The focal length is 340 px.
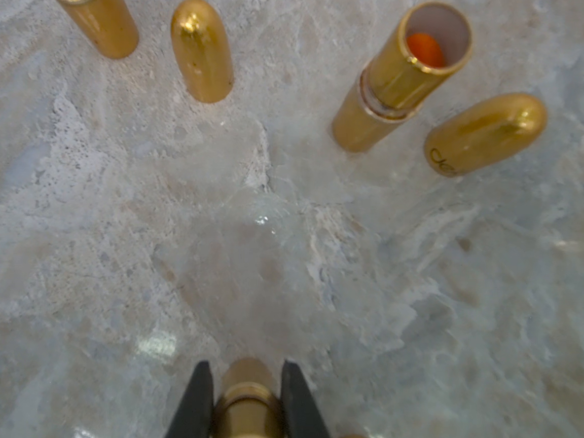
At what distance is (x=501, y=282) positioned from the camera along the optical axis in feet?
0.448

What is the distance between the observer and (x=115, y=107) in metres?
0.123

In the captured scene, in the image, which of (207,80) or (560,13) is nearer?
(207,80)

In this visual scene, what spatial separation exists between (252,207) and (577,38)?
14.8cm

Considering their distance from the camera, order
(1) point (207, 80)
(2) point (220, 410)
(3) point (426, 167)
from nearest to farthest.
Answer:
1. (2) point (220, 410)
2. (1) point (207, 80)
3. (3) point (426, 167)

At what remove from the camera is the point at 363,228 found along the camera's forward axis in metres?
0.132

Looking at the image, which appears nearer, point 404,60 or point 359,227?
point 404,60

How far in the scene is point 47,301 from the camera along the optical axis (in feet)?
0.381

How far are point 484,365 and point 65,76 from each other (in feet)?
0.612

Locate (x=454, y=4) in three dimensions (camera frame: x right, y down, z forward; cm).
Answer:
(6.7, -8.4, 14.4)

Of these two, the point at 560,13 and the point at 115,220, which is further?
the point at 560,13

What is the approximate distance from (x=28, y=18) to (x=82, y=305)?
111 mm

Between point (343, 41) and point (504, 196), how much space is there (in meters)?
0.083

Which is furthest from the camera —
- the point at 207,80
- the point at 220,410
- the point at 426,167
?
the point at 426,167

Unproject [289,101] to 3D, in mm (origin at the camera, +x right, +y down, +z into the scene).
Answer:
(-2, -44, 132)

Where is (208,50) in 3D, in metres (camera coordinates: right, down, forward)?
(-0.027, -0.049, 0.100)

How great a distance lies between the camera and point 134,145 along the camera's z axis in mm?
123

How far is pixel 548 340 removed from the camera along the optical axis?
13.7 cm

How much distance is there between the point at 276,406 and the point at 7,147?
129mm

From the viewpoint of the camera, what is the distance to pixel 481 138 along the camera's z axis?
111mm

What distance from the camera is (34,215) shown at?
11.7 centimetres

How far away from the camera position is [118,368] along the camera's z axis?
0.387ft

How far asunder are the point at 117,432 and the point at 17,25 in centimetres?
15.1
